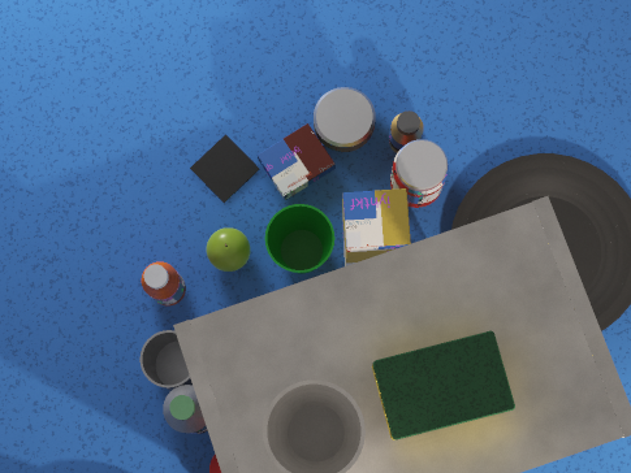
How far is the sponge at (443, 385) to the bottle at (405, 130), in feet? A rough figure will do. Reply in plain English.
Roughly 2 feet in a straight line.
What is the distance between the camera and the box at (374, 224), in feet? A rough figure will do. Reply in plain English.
Depth: 5 feet.
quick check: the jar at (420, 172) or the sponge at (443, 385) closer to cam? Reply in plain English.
That would be the sponge.
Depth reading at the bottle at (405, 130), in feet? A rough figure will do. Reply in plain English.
Close to 5 feet.
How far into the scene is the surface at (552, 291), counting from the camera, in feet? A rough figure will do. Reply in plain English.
About 3 feet.
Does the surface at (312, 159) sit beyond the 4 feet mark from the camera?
yes
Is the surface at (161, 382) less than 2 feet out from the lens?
no
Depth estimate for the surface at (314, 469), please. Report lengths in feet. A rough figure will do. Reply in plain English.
3 feet, roughly.
